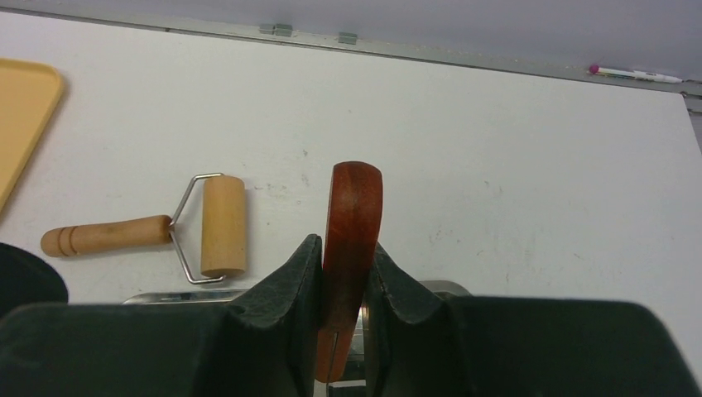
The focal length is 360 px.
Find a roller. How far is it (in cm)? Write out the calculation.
Pixel: (101, 237)
Edges: (40, 242), (245, 225)
Apparent size = √((245 − 40)² + (242 − 225)²) = 206 px
Actual size ≈ 19.3 cm
Depth = focal length × actual size ÷ apparent size = 360 × 19.3 ÷ 206 = 33.7 cm
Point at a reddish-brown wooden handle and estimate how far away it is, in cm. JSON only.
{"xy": [354, 215], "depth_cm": 10.2}
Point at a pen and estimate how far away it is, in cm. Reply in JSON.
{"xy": [608, 72], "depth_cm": 49.4}
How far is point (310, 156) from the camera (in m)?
0.410
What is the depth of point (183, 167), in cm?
39.5
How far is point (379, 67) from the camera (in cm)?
46.6
